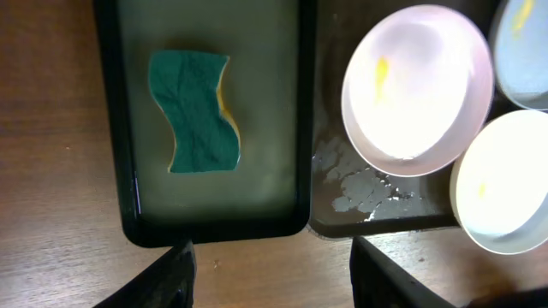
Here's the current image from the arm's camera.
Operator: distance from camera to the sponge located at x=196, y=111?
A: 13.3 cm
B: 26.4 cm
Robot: B
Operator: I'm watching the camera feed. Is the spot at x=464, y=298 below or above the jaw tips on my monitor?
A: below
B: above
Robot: A
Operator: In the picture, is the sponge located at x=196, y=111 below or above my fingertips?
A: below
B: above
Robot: B
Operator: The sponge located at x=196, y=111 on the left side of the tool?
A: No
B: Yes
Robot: B
